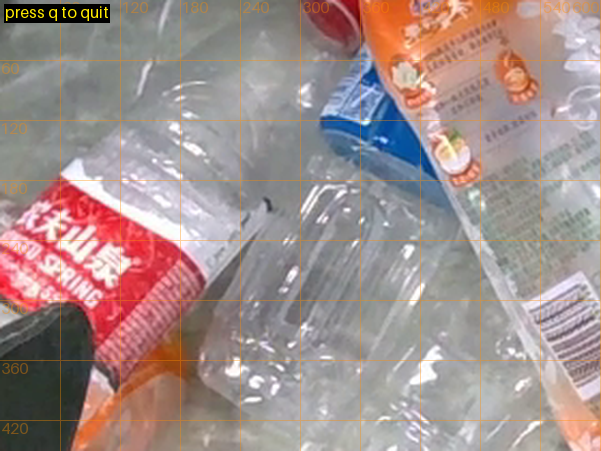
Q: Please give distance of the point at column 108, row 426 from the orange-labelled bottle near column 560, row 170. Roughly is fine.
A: 19 centimetres.
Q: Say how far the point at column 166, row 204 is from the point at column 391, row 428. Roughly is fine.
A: 12 centimetres.
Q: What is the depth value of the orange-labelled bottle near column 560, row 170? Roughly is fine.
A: 26 centimetres.
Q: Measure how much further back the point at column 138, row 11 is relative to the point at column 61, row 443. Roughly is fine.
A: 30 centimetres.
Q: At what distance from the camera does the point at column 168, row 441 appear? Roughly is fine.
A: 39 centimetres.
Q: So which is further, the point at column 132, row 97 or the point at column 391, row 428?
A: The point at column 132, row 97.
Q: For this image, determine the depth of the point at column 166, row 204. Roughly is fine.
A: 32 centimetres.
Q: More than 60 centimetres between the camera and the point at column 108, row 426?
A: No.
